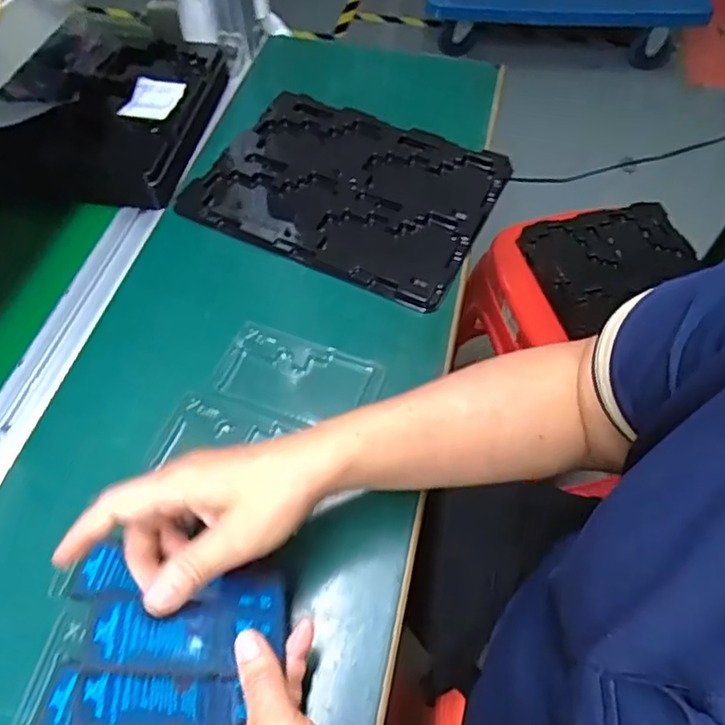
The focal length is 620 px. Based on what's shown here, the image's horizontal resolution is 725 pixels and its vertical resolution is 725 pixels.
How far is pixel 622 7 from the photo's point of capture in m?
1.72

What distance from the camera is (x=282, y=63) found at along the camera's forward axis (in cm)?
80.8

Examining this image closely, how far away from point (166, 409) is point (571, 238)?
0.65 m

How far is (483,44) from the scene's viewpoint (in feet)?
6.31

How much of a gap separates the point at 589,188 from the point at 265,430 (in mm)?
777

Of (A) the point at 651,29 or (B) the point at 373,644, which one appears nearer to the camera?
(B) the point at 373,644

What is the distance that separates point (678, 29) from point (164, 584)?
198.1cm

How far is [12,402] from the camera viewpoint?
49.3cm

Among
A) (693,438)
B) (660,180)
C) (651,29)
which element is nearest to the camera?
(693,438)

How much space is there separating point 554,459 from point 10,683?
36.2 cm

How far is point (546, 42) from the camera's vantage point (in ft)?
6.32

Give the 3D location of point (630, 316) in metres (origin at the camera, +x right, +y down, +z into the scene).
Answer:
(0.159, -0.028, 0.373)

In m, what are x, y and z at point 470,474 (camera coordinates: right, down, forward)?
(0.070, 0.072, 0.407)

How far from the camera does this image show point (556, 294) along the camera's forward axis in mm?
856

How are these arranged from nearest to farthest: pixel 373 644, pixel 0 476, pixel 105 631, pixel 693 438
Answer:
pixel 693 438 < pixel 105 631 < pixel 373 644 < pixel 0 476

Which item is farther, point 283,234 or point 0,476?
point 283,234

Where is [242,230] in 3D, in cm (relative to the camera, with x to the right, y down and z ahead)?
(-11.3, -12.4, 58.3)

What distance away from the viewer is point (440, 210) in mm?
596

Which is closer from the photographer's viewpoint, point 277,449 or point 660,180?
point 277,449

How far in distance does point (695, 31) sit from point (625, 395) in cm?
181.8

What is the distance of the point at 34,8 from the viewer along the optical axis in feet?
1.44

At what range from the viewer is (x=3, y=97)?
2.068 feet

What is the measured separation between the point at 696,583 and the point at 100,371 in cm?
44.8
